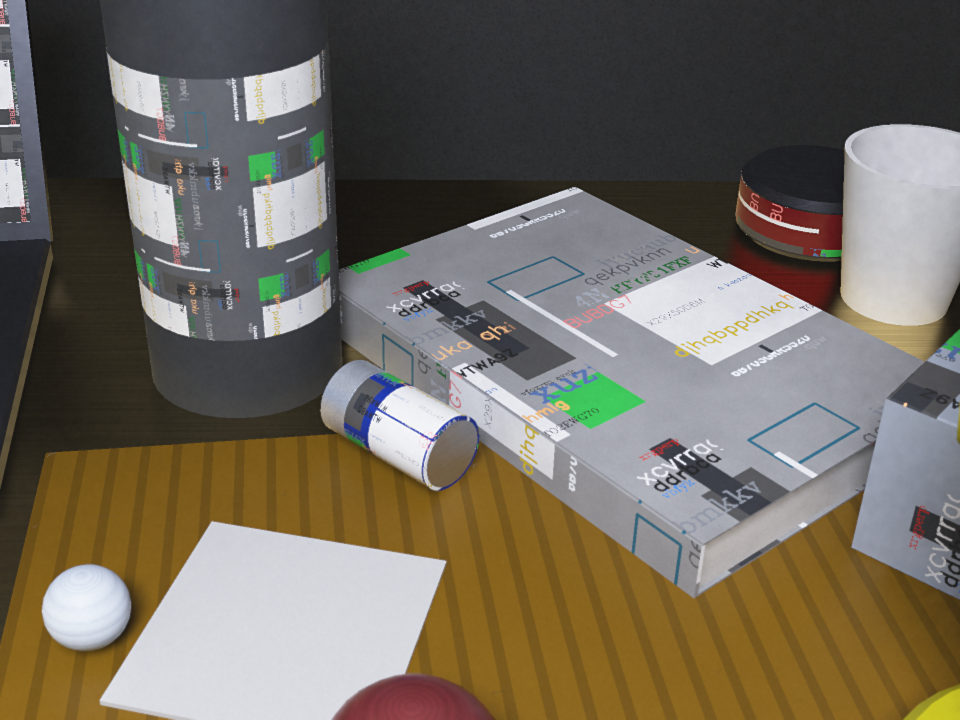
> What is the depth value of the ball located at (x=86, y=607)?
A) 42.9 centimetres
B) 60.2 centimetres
A
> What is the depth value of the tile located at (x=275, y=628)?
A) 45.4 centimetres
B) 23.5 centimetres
A
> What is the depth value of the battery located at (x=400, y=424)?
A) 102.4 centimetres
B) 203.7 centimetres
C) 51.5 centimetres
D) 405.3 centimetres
C
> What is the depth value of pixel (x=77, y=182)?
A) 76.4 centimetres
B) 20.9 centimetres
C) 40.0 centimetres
A
